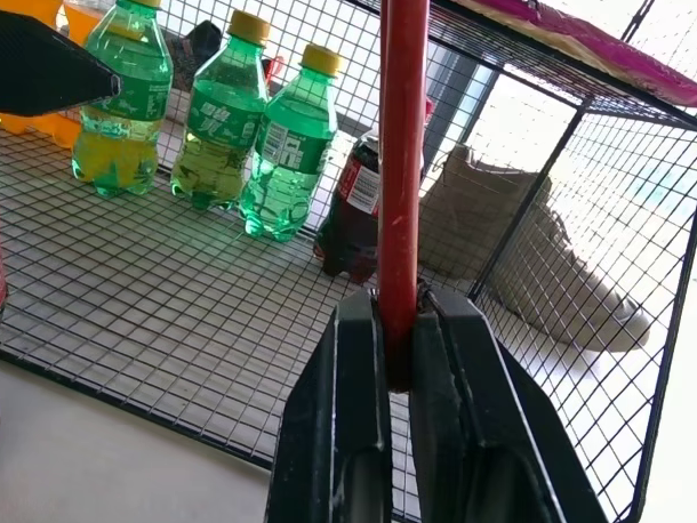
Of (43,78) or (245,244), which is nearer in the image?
(43,78)

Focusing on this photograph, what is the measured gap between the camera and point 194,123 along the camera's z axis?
13.95 inches

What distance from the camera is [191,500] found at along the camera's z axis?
178mm

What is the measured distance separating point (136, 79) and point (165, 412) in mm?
228

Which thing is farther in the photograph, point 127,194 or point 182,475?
point 127,194

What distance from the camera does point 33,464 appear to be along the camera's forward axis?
0.167 metres

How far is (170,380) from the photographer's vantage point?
221 millimetres

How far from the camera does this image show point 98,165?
13.22 inches

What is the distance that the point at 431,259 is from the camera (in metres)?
0.457

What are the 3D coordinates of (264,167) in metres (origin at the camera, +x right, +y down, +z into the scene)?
(-0.067, -0.076, 0.362)

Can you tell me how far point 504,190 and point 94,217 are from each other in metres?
0.345

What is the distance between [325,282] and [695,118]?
0.258 m

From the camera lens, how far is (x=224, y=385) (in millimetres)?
232

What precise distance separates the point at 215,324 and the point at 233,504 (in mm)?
113

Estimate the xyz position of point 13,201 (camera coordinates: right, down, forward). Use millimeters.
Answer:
(-223, -40, 295)

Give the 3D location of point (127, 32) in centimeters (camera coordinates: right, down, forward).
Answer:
(-15.0, -15.6, 30.1)

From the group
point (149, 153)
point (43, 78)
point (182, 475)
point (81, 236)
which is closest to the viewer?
point (43, 78)

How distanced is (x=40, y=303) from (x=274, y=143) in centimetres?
19.2

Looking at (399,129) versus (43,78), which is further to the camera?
(43,78)

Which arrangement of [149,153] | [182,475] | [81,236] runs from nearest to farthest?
[182,475] < [81,236] < [149,153]

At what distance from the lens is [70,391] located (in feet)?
0.646

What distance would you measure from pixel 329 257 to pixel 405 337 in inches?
11.62

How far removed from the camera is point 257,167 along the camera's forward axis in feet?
1.197
